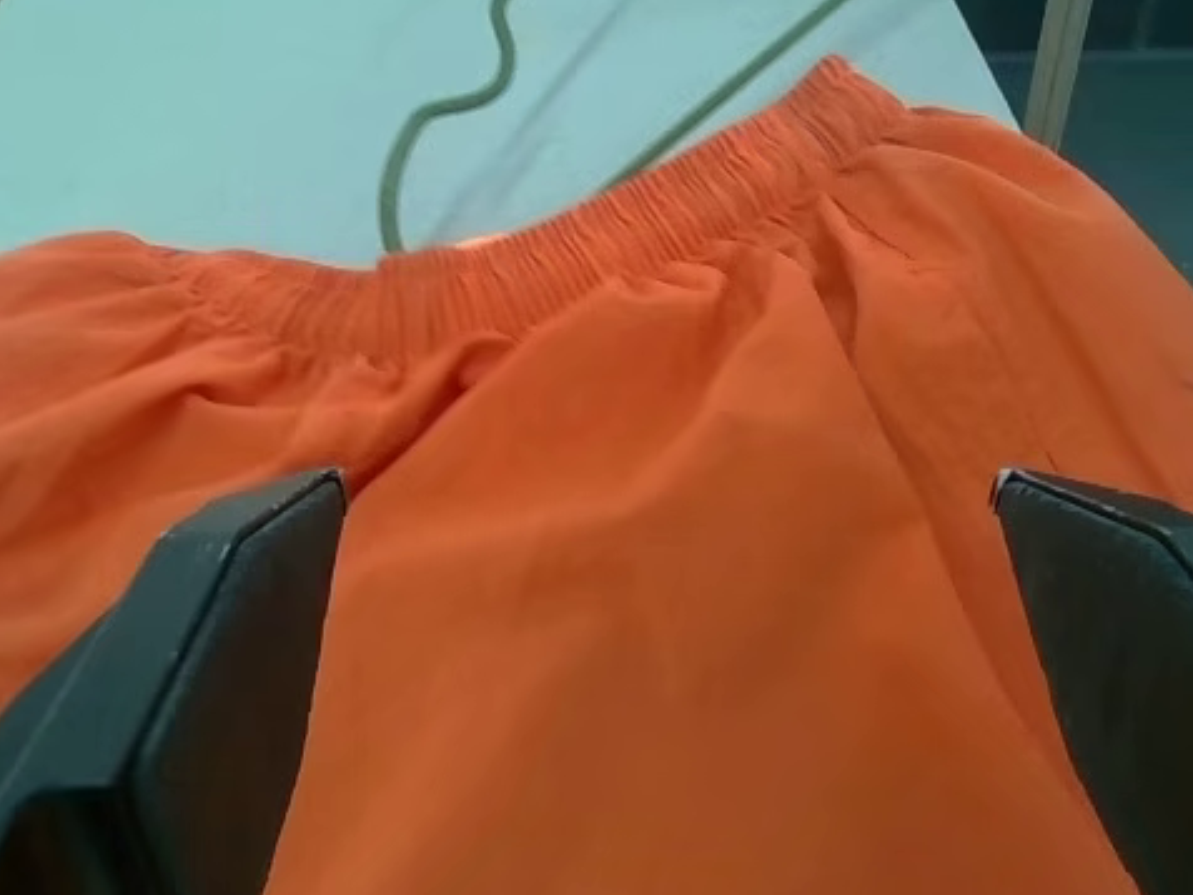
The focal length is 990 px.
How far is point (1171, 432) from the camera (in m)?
0.184
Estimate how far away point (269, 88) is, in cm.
36.2
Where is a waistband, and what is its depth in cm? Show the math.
Location: (412, 302)
Endpoints: (233, 324), (882, 135)
Size in pixels = √((882 − 233)² + (324 − 135)²) = 676 px
True size ≈ 17.2 cm
Depth = focal length × true size ÷ size in pixels = 990 × 17.2 ÷ 676 = 25.2 cm
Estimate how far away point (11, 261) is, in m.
0.255
